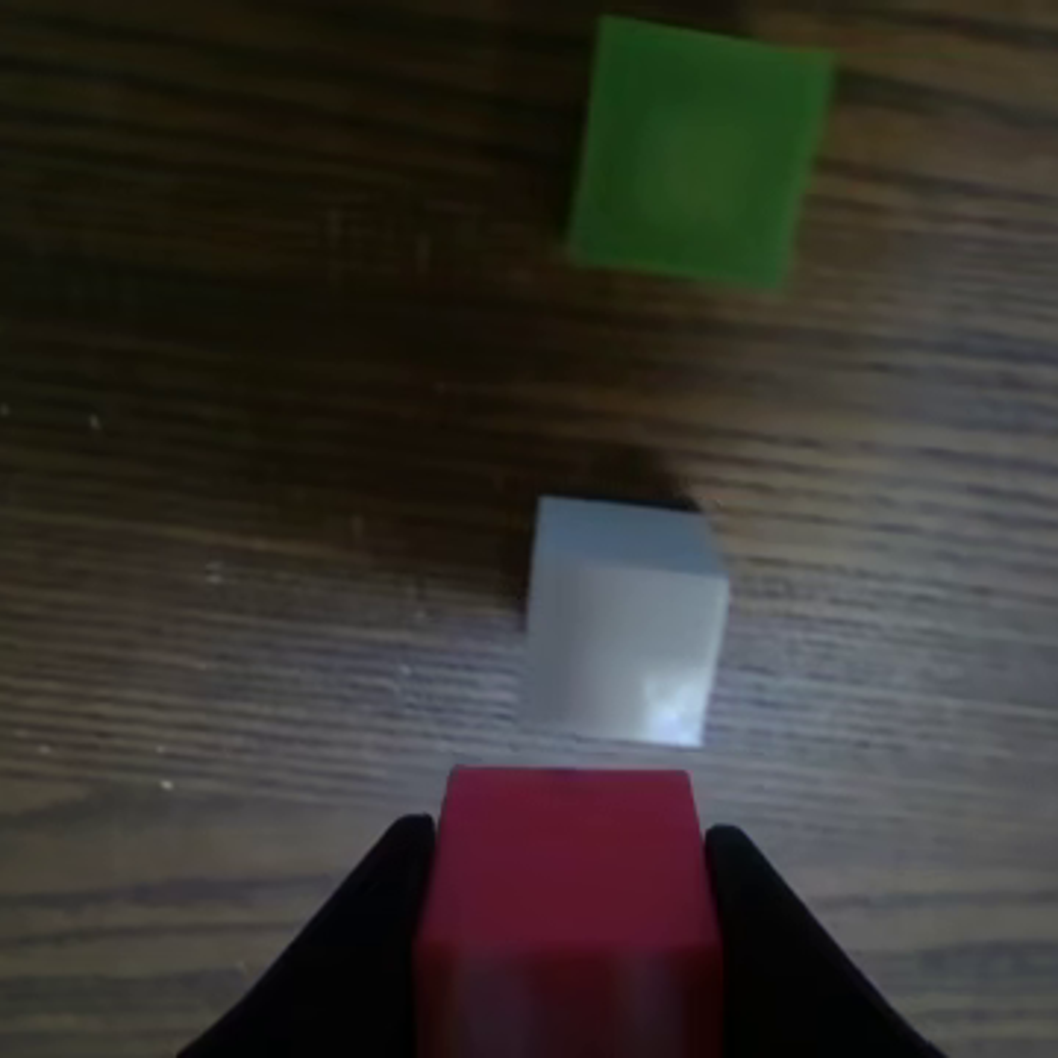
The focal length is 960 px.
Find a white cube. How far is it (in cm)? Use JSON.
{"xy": [627, 618], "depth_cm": 12.4}
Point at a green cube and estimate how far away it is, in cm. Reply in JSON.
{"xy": [697, 148], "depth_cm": 10.5}
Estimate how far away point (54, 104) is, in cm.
13.0
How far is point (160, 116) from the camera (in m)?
0.13
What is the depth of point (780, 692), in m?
0.16
